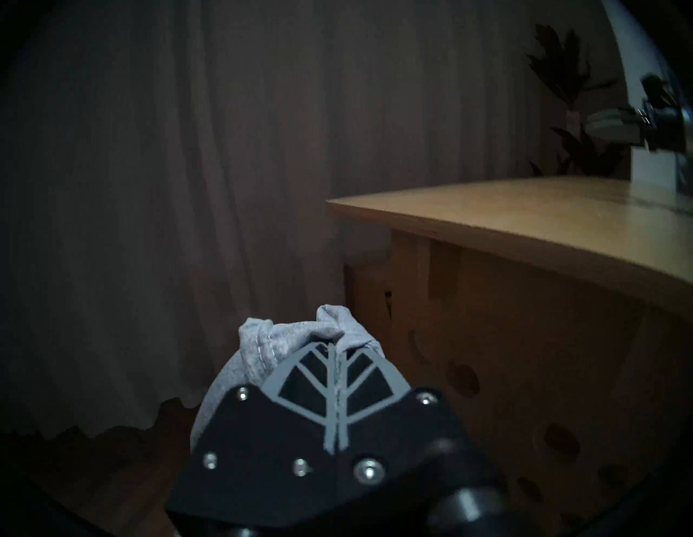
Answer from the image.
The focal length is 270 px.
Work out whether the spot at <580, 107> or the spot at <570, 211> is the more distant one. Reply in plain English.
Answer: Comparing the spot at <580, 107> with the spot at <570, 211>, the object at greater depth is the spot at <580, 107>.
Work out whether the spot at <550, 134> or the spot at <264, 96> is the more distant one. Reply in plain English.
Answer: Comparing the spot at <550, 134> with the spot at <264, 96>, the object at greater depth is the spot at <550, 134>.
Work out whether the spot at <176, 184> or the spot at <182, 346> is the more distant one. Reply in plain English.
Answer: Comparing the spot at <176, 184> with the spot at <182, 346>, the object at greater depth is the spot at <182, 346>.
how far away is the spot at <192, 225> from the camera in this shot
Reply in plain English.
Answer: The z-distance from the camera to the spot at <192, 225> is 31.5 inches.
